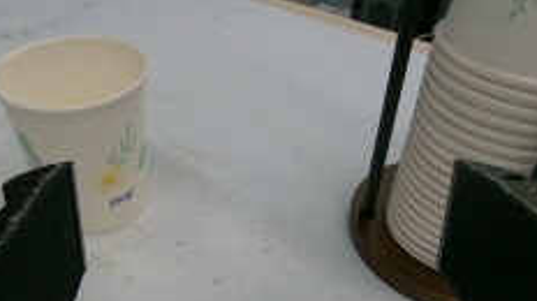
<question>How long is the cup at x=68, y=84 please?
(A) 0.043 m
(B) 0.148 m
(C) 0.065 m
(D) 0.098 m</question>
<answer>D</answer>
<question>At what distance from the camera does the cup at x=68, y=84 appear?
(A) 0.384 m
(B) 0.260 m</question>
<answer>B</answer>
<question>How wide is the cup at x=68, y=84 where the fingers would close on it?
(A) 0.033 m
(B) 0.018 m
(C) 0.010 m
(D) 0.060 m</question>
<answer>D</answer>
